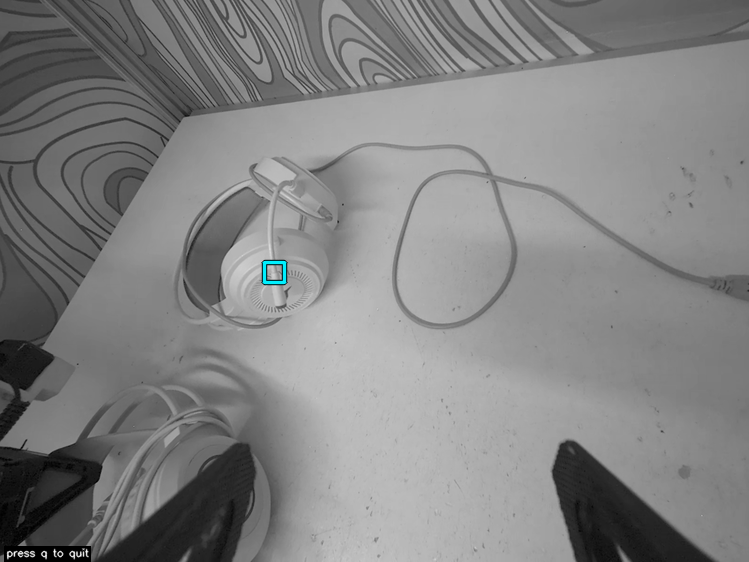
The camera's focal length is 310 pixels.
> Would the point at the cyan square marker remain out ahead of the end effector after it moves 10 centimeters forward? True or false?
true
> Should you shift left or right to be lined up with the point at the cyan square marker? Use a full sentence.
Horizontally, the point at the cyan square marker is offset from the gripper to the left.
